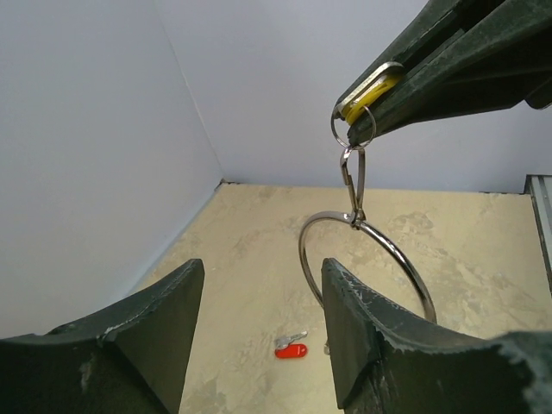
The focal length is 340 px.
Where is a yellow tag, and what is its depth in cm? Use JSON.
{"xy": [379, 89], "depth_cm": 11.4}
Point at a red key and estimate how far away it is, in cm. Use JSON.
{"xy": [292, 350], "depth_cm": 49.5}
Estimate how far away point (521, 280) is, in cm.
49.9
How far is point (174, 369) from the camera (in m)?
0.11
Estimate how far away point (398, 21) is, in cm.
56.6
